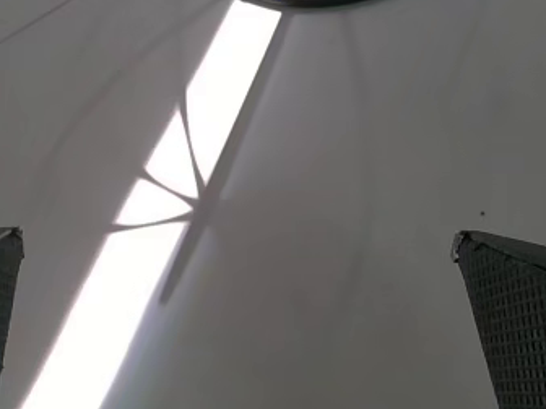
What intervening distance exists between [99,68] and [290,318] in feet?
0.451

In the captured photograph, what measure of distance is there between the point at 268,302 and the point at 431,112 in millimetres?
87

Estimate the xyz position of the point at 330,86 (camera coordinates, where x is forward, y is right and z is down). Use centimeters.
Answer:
(23.9, 2.1, -4.3)

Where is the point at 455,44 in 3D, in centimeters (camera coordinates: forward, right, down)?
(24.0, 6.5, -5.8)

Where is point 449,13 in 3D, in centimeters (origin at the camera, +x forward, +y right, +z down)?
(24.8, 6.5, -7.1)

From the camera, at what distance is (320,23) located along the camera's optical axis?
0.256 metres

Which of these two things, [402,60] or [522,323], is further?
[402,60]

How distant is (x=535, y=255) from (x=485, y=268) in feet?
0.037

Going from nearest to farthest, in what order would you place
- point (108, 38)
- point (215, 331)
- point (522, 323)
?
point (522, 323)
point (215, 331)
point (108, 38)

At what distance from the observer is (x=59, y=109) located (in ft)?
0.830

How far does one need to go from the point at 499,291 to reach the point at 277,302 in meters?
0.107

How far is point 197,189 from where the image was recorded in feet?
0.740

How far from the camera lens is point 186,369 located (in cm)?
19.1

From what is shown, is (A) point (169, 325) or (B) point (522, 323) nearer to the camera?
(B) point (522, 323)

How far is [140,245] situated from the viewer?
217 millimetres

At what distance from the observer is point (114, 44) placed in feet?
0.875

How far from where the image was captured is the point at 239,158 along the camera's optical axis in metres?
0.230

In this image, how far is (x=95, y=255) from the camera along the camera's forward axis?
217 millimetres

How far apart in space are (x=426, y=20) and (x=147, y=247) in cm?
13.4

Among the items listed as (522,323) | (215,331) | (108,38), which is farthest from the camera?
(108,38)

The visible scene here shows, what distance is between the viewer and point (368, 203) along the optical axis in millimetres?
211

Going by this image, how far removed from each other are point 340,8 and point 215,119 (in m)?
0.069

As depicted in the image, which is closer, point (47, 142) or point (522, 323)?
point (522, 323)
